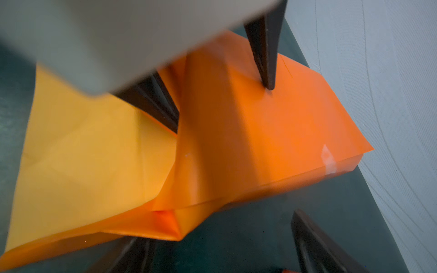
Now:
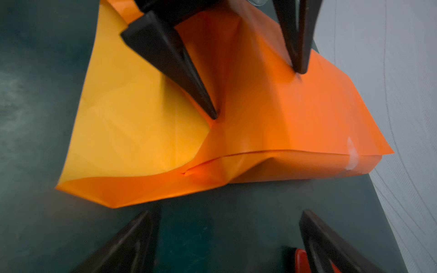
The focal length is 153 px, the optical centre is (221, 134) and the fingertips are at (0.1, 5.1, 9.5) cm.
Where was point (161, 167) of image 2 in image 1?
[124, 207]
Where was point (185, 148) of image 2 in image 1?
[155, 184]
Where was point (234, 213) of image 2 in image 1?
[213, 240]
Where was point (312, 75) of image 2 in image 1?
[282, 87]
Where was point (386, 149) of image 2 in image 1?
[366, 146]
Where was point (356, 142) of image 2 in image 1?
[333, 149]
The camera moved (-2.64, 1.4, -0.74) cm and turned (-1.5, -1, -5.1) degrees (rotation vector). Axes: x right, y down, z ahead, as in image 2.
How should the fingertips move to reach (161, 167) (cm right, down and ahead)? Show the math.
Same point in image 1: (124, 207)
Lens distortion: small
With the camera's turn undone = (124, 207) rotated by (1.5, 1, 5.1) degrees = (123, 193)
Parallax in x = 123 - 161 = -38 px
Pixels from centre = 123 - 221 = -98 px
Depth = (focal length * move right - pixels from centre * move ahead) / parallax = (153 * (-2.64) - (-98) * (-0.74)) / (-38) = (-403.92 - 72.52) / (-38) = -476.44 / (-38) = 12.5 cm
Right of the camera ≈ -4.9 cm
Down from the camera ≈ 2.5 cm
Offset = (right, down, depth) - fingertips = (-4.9, 2.5, 12.5) - (0.1, 5.1, 9.5) = (-5.0, -2.6, 3.0) cm
Would the fingertips close on that exact spot? no
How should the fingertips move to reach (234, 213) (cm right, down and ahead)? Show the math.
Same point in image 1: (213, 240)
Lens distortion: small
With the camera's turn undone = (213, 240) rotated by (1.5, 1, 5.1) degrees = (207, 233)
Parallax in x = 207 - 234 = -27 px
Pixels from centre = 207 - 221 = -14 px
Depth = (focal length * move right - pixels from centre * move ahead) / parallax = (153 * (-2.64) - (-14) * (-0.74)) / (-27) = (-403.92 - 10.36) / (-27) = -414.28 / (-27) = 15.3 cm
Right of the camera ≈ 1.3 cm
Down from the camera ≈ 7.3 cm
Offset = (right, down, depth) - fingertips = (1.3, 7.3, 15.3) - (0.1, 5.1, 9.5) = (1.2, 2.2, 5.8) cm
Would the fingertips close on that exact spot? no
